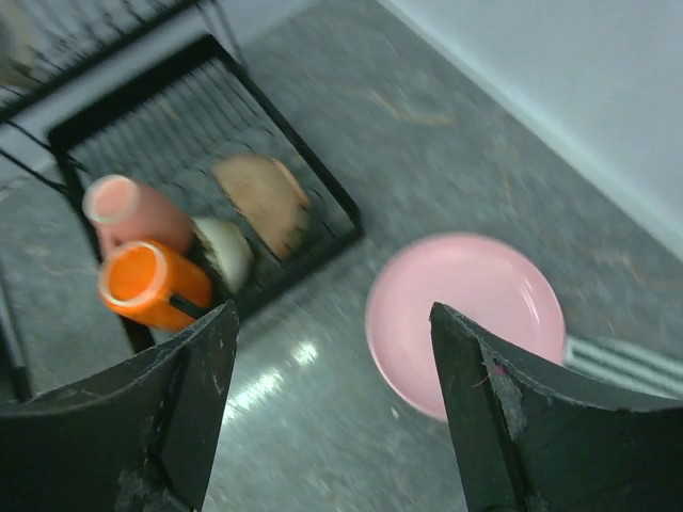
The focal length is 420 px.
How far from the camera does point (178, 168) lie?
0.589 meters

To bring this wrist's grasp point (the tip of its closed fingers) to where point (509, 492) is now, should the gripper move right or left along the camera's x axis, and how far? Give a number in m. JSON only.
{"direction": "right", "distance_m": 0.036}

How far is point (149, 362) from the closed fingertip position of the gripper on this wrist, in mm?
69

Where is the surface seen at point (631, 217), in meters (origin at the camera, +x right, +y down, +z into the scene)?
(0.335, -0.046, 0.475)

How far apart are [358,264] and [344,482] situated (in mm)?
238

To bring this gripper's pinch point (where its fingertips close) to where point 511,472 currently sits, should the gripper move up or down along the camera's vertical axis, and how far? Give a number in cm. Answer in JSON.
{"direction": "down", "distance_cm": 2.2}

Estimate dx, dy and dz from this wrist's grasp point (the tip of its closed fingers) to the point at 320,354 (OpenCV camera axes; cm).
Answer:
(-2.0, 9.0, 32.5)

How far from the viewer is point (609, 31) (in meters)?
0.402

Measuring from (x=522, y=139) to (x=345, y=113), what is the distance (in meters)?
0.242

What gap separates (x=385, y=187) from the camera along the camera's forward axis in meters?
0.542

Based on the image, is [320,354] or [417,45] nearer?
[320,354]

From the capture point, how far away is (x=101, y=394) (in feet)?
0.243

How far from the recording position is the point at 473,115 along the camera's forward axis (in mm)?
561

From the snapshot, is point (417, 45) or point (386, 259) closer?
point (386, 259)

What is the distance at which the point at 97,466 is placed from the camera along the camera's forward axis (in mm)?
63

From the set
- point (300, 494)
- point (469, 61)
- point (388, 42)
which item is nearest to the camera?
point (300, 494)

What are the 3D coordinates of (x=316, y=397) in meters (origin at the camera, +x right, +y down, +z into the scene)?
(-0.026, 0.154, 0.457)

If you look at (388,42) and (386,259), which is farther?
(388,42)

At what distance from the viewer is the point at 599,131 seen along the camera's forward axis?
48.0 cm

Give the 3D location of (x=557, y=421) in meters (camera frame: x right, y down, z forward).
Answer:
(0.034, 0.026, 0.065)

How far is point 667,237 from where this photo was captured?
459mm

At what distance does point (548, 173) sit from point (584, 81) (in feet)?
0.350

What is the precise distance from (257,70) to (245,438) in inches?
21.10

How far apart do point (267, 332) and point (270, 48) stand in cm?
46.5

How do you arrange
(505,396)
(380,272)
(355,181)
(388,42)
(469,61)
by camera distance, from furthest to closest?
(388,42) → (469,61) → (355,181) → (380,272) → (505,396)

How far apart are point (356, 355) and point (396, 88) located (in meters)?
0.383

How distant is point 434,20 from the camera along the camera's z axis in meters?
0.614
